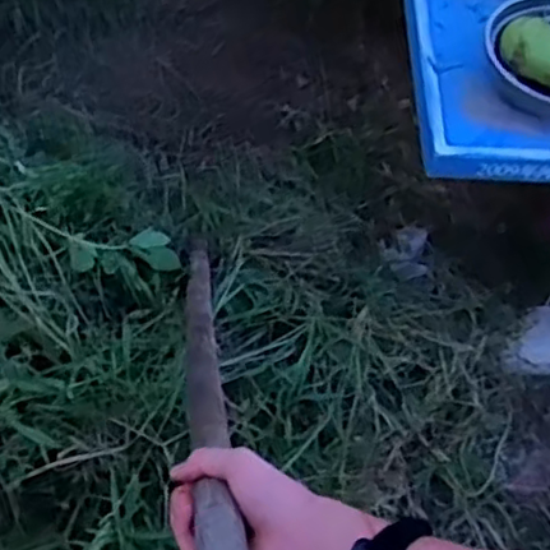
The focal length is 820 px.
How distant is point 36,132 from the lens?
122.0 cm

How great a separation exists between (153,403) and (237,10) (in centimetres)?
126.8

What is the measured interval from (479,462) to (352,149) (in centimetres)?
71.7

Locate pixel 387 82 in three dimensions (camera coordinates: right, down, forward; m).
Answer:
(0.255, -0.438, 1.888)

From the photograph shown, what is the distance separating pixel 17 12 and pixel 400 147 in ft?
2.95

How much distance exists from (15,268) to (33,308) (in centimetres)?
6.3

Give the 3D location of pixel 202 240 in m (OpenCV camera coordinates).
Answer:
(-0.113, -0.053, 1.267)

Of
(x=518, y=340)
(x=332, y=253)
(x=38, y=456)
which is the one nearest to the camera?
(x=38, y=456)

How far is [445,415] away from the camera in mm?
1405

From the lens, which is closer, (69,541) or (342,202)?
(69,541)

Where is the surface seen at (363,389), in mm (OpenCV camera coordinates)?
(126, 165, 1190)

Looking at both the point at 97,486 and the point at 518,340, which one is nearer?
the point at 97,486

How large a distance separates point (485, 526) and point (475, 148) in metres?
0.65

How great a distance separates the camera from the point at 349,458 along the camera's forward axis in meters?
1.16

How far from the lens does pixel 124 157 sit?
118.3cm

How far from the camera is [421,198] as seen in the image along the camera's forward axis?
1.75 meters

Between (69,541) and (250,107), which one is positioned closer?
(69,541)

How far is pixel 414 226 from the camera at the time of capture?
1.70m

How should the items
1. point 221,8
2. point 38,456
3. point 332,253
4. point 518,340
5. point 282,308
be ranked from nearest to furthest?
point 38,456 < point 282,308 < point 332,253 < point 518,340 < point 221,8

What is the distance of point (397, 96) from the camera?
1.87 m

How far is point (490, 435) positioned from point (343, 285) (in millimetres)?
374

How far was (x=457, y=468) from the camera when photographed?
4.577ft

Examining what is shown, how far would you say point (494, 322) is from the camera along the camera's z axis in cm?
146.8
